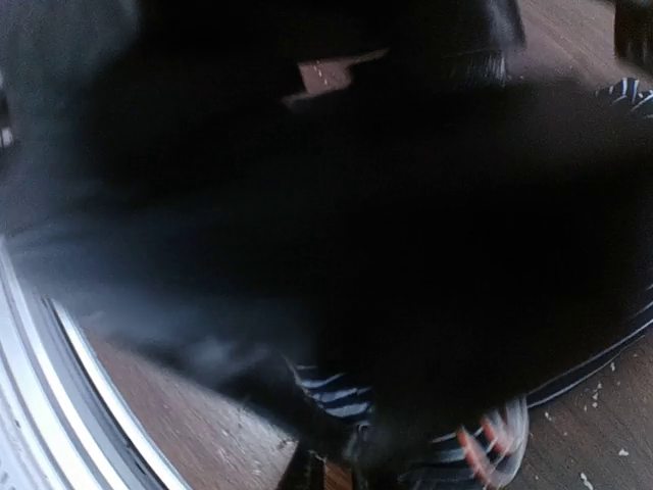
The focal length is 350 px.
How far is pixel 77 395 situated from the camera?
0.415ft

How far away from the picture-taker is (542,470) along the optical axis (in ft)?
0.319

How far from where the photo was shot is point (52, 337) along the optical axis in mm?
135

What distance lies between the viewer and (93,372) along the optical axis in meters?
0.128

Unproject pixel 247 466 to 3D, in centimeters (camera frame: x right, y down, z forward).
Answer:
(-3.2, 8.7, 11.2)

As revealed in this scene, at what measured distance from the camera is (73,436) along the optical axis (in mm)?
122

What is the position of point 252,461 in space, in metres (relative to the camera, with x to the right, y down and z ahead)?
(-0.030, 0.084, 0.113)

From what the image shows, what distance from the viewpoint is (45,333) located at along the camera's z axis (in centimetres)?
13.5

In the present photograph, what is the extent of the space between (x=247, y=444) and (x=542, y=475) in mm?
117

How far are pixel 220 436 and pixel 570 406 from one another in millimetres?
137

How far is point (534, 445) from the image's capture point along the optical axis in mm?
100

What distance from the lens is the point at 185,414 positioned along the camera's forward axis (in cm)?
11.9

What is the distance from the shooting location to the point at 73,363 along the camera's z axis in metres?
0.131

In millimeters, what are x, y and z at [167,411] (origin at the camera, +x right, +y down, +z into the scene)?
(-67, 70, 120)

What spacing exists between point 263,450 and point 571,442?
0.121 m
